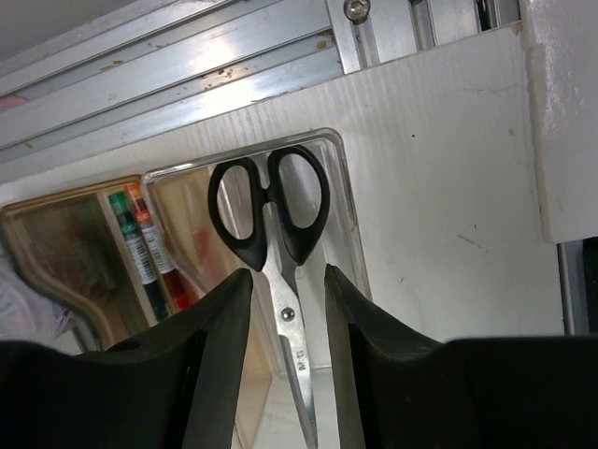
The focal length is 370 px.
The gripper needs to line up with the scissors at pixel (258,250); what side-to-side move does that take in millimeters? 16 mm to the left
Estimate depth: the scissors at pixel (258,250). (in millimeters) ~185 mm
